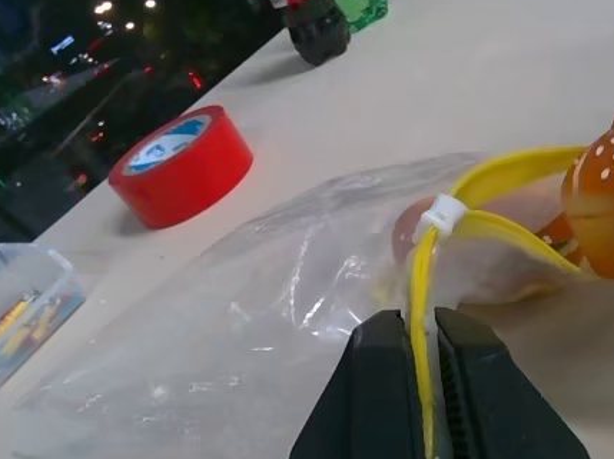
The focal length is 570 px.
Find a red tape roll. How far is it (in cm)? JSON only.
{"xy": [191, 163], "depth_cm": 40.9}
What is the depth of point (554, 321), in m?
0.197
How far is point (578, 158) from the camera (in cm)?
14.7
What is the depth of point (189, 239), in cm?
39.9
